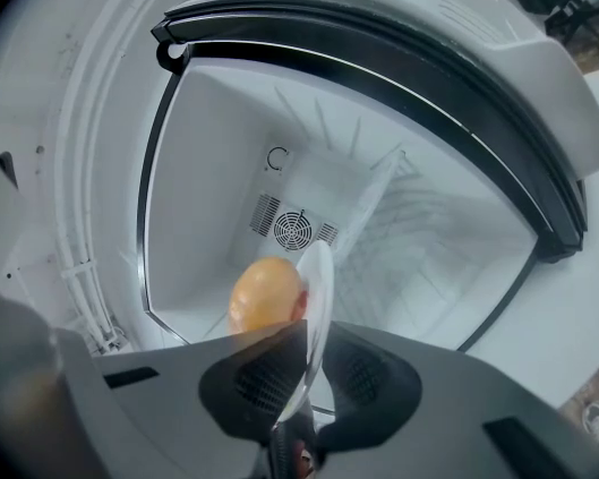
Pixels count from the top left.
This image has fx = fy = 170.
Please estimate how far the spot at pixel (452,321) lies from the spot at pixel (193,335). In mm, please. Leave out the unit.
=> 384
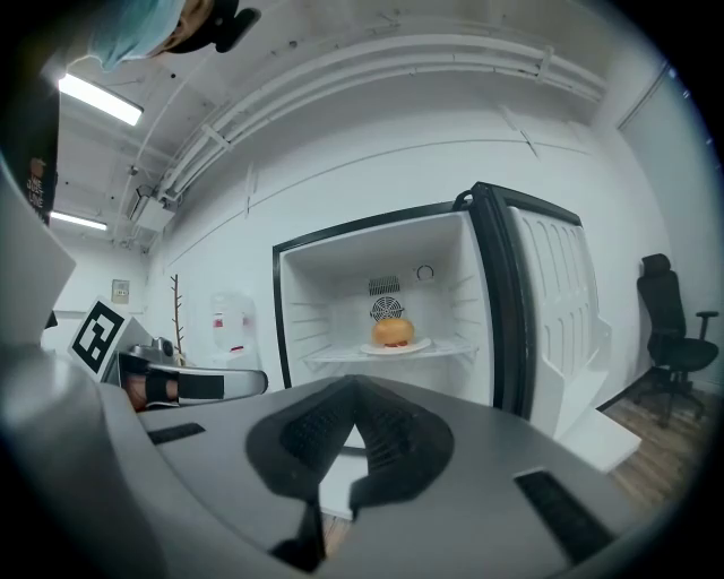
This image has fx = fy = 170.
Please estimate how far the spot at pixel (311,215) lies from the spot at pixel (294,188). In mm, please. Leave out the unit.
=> 356
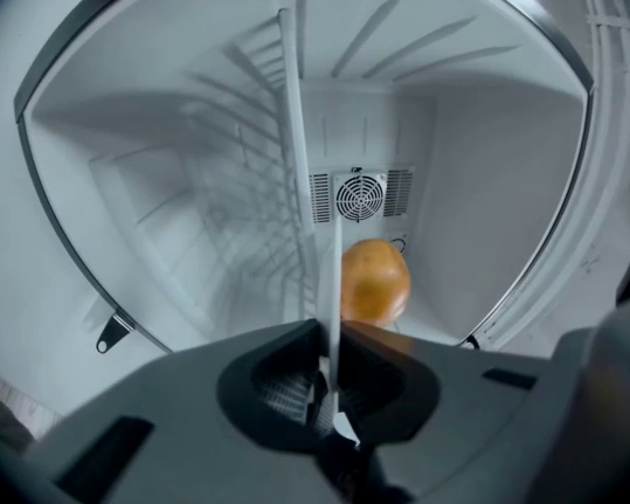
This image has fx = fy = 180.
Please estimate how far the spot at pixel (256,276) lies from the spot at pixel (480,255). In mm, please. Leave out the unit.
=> 405
